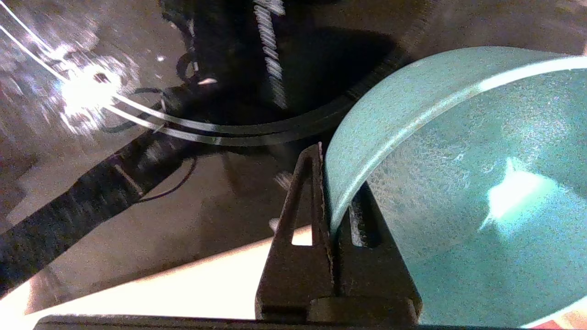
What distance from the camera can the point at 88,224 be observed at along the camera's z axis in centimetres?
17.5

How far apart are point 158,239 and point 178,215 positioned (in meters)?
0.020

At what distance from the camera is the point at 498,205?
0.154 meters

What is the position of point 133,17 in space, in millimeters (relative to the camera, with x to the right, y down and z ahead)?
(-82, -77, 150)

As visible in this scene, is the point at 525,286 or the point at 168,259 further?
the point at 168,259

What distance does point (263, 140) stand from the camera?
0.594 feet

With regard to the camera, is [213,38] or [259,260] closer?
[213,38]

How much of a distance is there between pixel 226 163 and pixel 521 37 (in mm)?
203

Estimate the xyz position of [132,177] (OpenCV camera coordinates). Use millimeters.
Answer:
(-94, 5, 173)

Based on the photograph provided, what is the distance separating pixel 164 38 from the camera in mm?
155

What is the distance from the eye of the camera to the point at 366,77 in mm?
179

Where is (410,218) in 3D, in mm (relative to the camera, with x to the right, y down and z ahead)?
(62, 26, 160)

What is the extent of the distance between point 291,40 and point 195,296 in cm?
17.8

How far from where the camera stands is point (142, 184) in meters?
0.175

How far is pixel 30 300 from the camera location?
18.1 cm

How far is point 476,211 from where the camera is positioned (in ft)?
0.516

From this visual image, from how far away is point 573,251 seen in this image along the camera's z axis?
136mm

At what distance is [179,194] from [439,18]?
0.188 metres

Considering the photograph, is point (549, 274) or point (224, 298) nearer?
point (549, 274)

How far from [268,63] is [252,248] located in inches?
4.72

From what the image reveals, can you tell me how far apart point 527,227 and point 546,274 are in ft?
0.073
